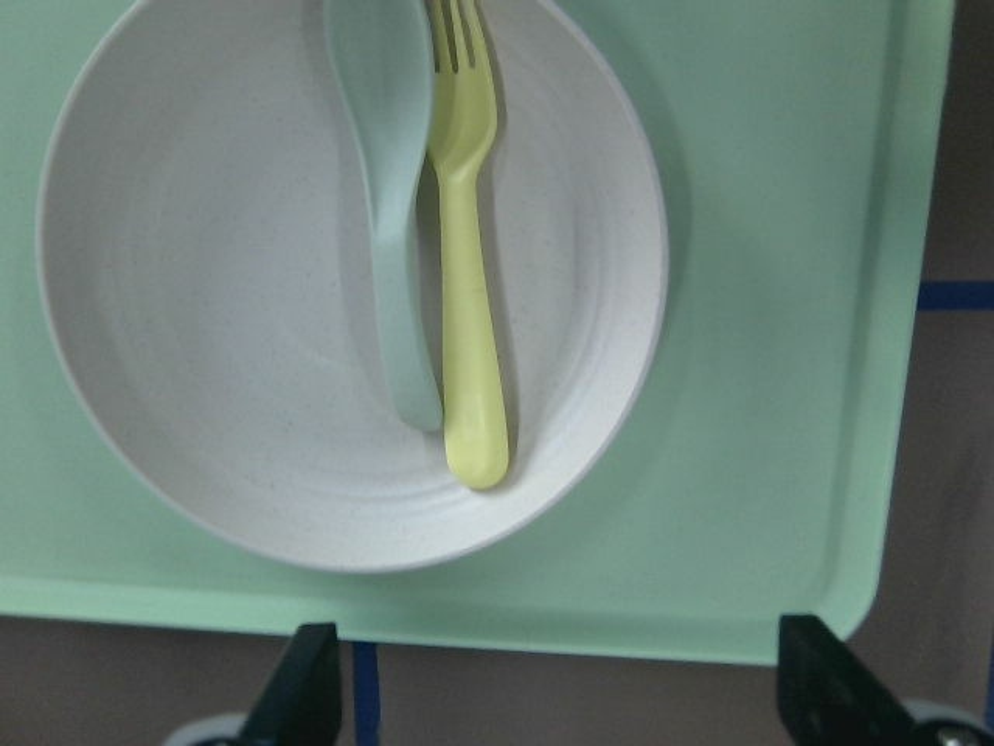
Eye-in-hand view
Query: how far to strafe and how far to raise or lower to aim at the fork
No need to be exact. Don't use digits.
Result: Left twenty-five millimetres, then up one hundred thirty-three millimetres
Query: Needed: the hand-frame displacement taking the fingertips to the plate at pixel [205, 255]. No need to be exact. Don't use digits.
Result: Left one hundred fifteen millimetres, then up eighty-nine millimetres, then forward ninety-seven millimetres
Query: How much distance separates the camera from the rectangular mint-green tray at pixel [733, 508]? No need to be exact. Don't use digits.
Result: Two hundred sixty-two millimetres
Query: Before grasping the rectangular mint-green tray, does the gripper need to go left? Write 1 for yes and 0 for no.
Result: 0
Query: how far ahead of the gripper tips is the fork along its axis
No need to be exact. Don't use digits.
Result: Eighty-seven millimetres
